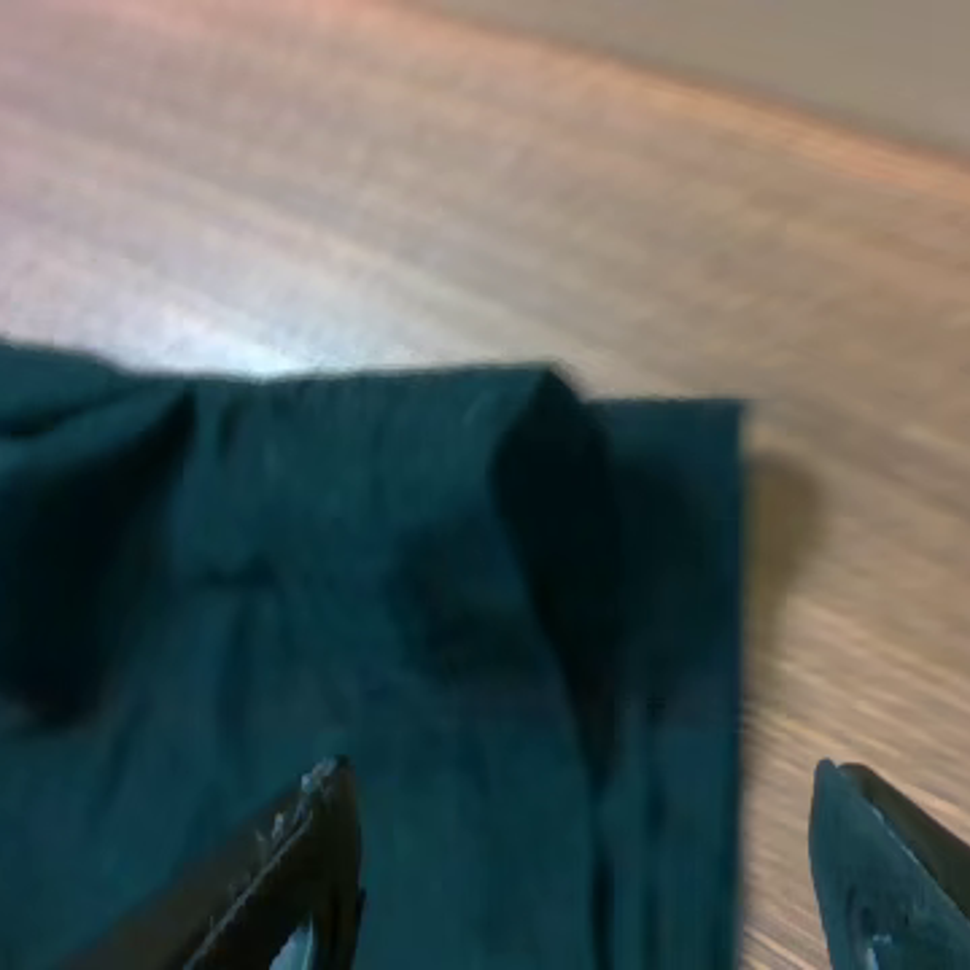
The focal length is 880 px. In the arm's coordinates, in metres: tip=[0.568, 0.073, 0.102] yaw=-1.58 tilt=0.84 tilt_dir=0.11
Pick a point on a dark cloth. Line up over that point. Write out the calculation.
Dark cloth: pixel (133, 588)
Spot straight below the gripper: (669, 831)
Offset right in the image ≈ -0.143 m
Offset up in the image ≈ 0.059 m
Image right, in the arm's axes = (cos(yaw), sin(yaw)) = (cos(-1.58), sin(-1.58)) = (-0.009, -1.000)
Image up, in the arm's axes = (-sin(yaw), cos(yaw)) = (1.000, -0.009)
Move = offset right × image right + offset up × image up = -0.143 × (-0.009, -1.000) + 0.059 × (1.000, -0.009) = (0.060, 0.142) m
New position = tip + move = (0.568, 0.073) + (0.060, 0.142) = (0.628, 0.215) m
Distance to move = √(0.060² + 0.142²) = 0.154 m
Already lined up (within 0.02 m)? 0.154 ≥ 0.02, so no
